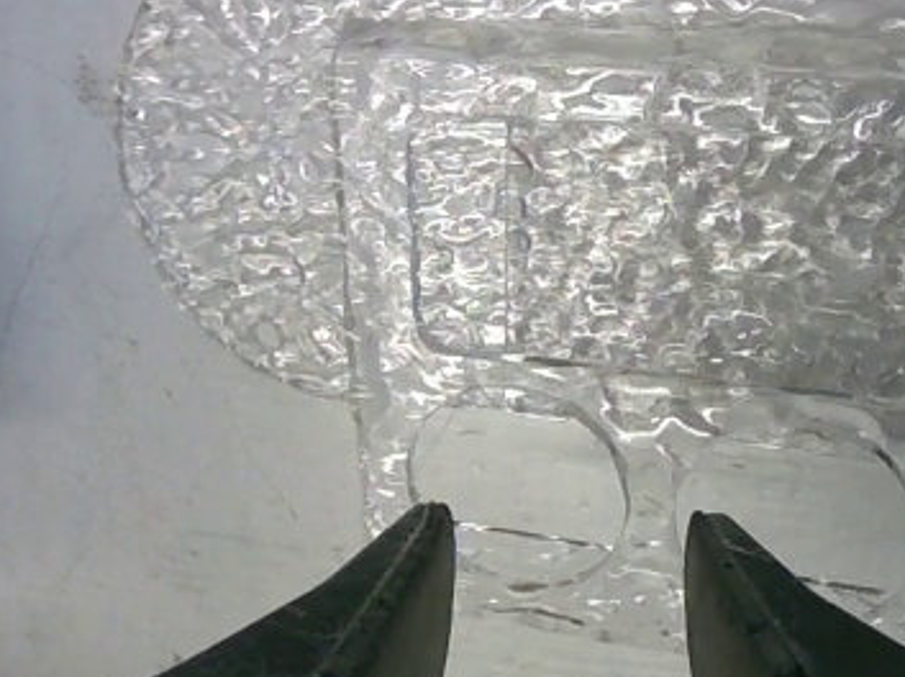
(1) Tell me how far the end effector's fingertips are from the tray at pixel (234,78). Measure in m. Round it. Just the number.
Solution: 0.16
